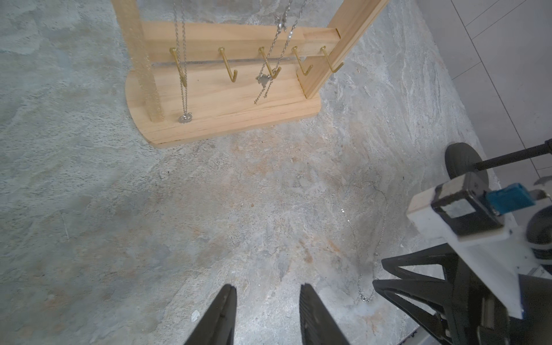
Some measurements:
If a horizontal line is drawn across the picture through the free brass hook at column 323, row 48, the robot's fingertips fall below it.
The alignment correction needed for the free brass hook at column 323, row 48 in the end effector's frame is 61 mm to the right and 114 mm up.
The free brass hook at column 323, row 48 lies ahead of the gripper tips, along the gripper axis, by 190 mm.
